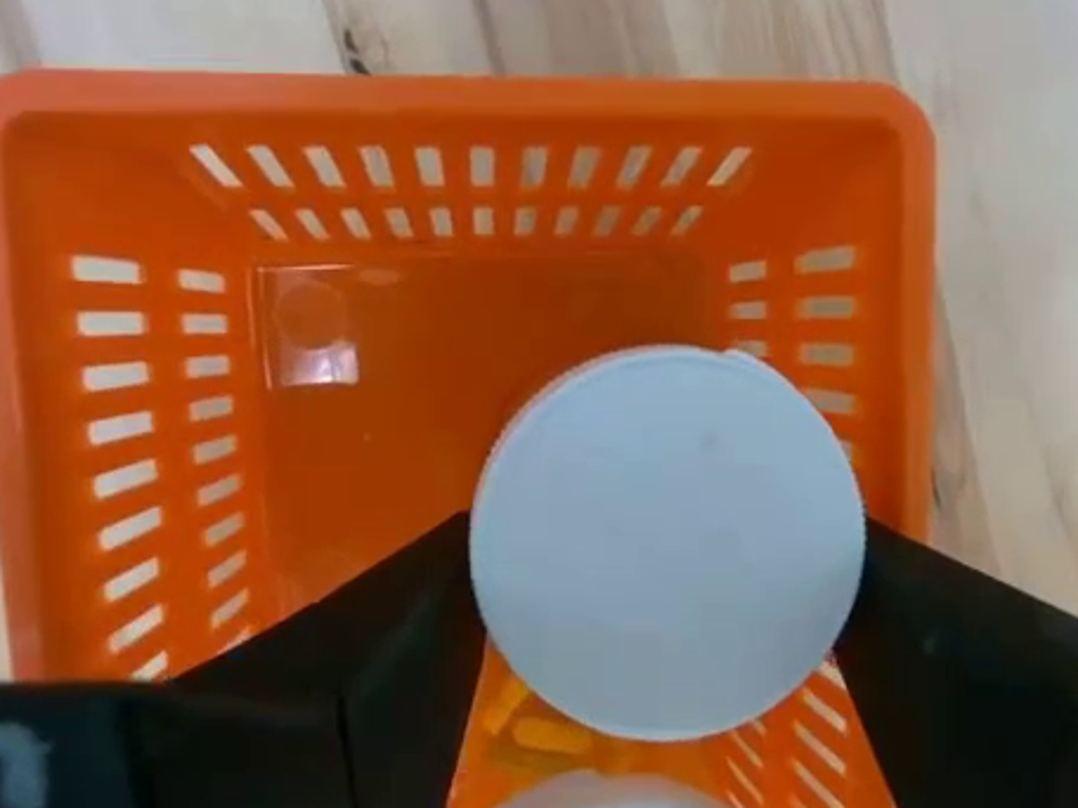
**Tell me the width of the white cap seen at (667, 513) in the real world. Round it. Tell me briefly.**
0.04 meters

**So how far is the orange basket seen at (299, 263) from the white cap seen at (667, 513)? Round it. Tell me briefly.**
They're about 0.09 meters apart.

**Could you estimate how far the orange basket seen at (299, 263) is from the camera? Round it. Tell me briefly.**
The camera is 0.14 meters from the orange basket seen at (299, 263).

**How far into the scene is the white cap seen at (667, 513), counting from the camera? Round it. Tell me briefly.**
About 0.08 meters.

